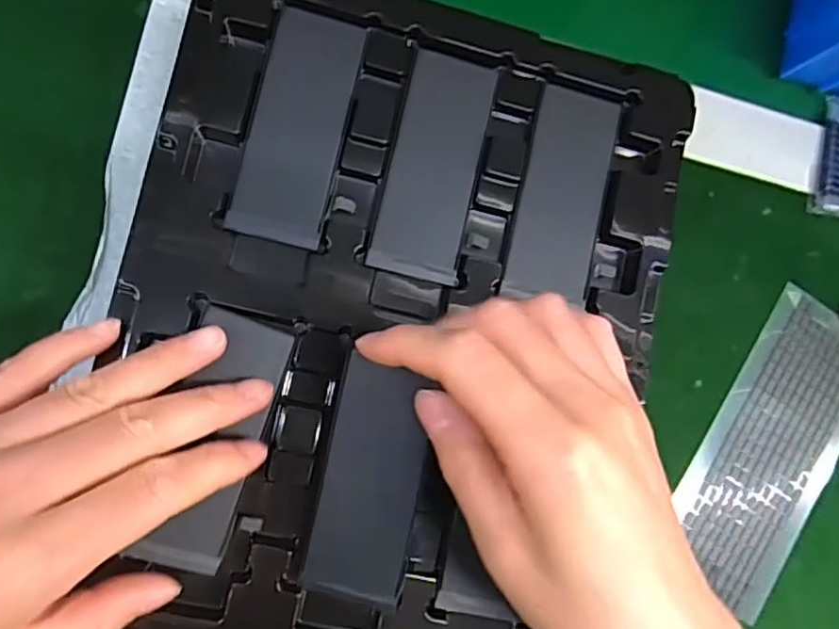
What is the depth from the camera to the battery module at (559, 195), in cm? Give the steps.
Edge pixels: (582, 92), (541, 293)
Physical size across the line of sight: about 8.8 cm
Size in pixels = sqrt((582 - 541)^2 + (293 - 92)^2) = 205 px
Focal length: about 630 px
Distance from the camera = focal length * physical size / size in pixels = 630 * 8.8 / 205 = 27.0 cm
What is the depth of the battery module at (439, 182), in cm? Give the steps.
Edge pixels: (463, 60), (411, 278)
Physical size across the line of sight: about 9.4 cm
Size in pixels = sqrt((463 - 411)^2 + (278 - 60)^2) = 224 px
Distance from the camera = focal length * physical size / size in pixels = 630 * 9.4 / 224 = 26.4 cm
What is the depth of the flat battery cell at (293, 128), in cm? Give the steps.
Edge pixels: (326, 16), (269, 240)
Physical size across the line of sight: about 9.4 cm
Size in pixels = sqrt((326 - 269)^2 + (240 - 16)^2) = 231 px
Distance from the camera = focal length * physical size / size in pixels = 630 * 9.4 / 231 = 25.6 cm
